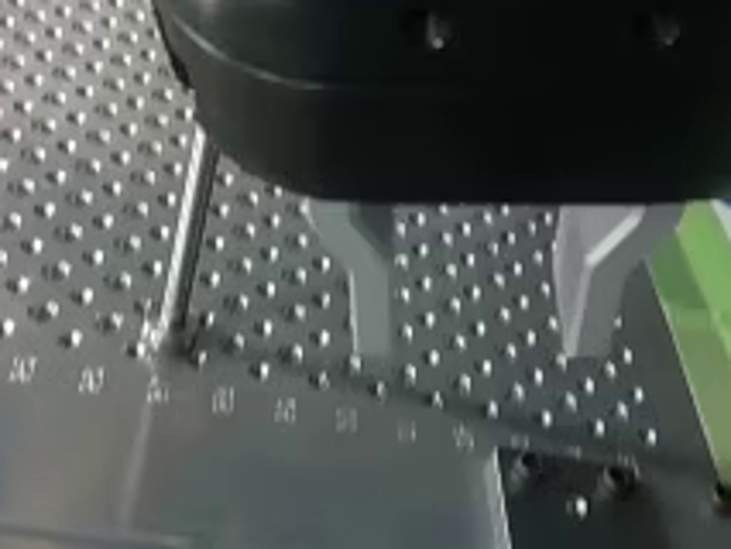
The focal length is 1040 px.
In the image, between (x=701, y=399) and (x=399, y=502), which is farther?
(x=701, y=399)

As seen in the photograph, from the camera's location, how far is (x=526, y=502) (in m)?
0.323

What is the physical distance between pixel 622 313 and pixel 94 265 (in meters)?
0.205

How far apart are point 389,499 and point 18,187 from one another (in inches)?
7.03

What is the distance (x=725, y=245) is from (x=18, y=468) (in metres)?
0.329

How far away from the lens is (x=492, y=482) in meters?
0.329

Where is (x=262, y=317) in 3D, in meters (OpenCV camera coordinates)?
(-0.036, 0.015, 0.362)

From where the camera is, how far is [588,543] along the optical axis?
317mm

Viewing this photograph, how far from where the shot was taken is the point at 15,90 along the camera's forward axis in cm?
42.3

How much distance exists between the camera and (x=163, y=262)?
369 millimetres

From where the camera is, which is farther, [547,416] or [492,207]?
[492,207]

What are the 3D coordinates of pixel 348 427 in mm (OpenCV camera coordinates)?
(-5, 49, 333)

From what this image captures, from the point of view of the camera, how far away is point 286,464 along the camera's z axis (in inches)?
12.39

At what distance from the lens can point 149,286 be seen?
0.358 m

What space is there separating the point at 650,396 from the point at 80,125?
24.4 centimetres

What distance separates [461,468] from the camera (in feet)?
1.090

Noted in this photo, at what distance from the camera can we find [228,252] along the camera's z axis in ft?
1.251

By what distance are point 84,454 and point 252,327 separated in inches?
3.05

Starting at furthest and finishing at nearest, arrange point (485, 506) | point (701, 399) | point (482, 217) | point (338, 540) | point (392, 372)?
point (482, 217) > point (701, 399) > point (392, 372) > point (485, 506) > point (338, 540)

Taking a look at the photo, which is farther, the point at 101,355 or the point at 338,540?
the point at 101,355

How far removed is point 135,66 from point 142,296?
0.146 m

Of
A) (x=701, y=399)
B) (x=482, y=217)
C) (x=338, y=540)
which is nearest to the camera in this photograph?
(x=338, y=540)

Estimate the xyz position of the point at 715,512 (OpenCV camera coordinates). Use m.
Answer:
(0.117, 0.080, 0.346)
